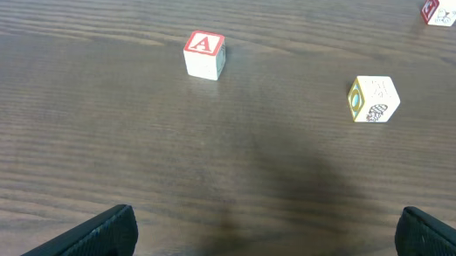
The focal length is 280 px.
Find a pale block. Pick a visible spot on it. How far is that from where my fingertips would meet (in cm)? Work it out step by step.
Where the fingertips would meet: at (261, 220), depth: about 9.5 cm
Pale block: at (373, 99), depth: about 23.0 cm
Ahead = object depth - fingertip depth = 23.0 - 9.5 = 13.5 cm
Right of the fingertips: about 8.9 cm
Down from the fingertips: about -5.1 cm
Distance = sqrt(ahead^2 + right^2 + down^2) = sqrt(13.5^2 + 8.9^2 + (-5.1)^2) = 17.0 cm
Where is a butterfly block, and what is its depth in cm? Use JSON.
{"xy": [443, 7], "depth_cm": 32.7}
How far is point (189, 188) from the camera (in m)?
0.208
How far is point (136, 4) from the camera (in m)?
0.332
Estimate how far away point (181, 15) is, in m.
0.326
